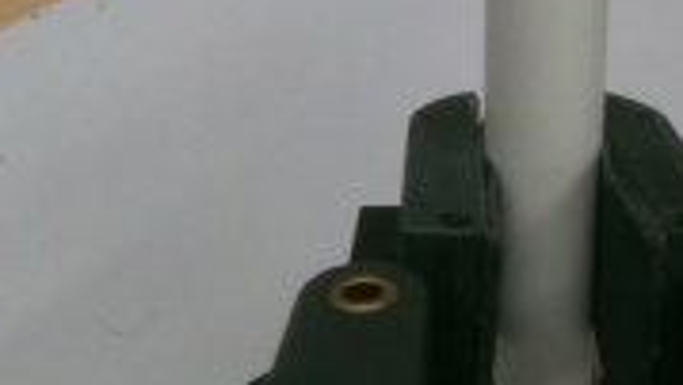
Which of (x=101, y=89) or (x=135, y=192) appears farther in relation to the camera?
(x=101, y=89)

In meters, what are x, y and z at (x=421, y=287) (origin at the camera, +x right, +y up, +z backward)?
(0.007, -0.008, -0.073)

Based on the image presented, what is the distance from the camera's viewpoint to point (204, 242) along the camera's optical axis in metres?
0.224

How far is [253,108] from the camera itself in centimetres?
25.0

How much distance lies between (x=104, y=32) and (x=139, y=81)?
2.6cm

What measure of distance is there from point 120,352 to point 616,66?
0.166 m

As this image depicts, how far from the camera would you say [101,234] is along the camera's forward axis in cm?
22.7

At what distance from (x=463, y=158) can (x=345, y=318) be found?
28 millimetres

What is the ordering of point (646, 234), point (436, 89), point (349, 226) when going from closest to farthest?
point (646, 234) < point (349, 226) < point (436, 89)

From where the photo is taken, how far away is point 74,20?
0.273 m

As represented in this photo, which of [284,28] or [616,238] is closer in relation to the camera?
[616,238]

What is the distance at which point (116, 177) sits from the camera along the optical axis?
0.778 ft

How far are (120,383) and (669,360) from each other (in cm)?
15.2

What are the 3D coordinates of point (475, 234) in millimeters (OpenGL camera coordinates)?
(12, -4, -76)

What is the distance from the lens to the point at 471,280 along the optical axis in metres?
0.077

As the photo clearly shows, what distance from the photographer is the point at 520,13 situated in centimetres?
8.5

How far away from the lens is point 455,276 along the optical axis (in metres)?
0.077

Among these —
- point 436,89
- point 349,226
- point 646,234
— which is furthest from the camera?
point 436,89

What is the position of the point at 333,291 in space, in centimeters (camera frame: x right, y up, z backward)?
(0.0, -0.8, -7.4)

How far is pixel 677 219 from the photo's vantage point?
0.252 ft

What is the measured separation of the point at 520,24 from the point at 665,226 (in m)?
0.026
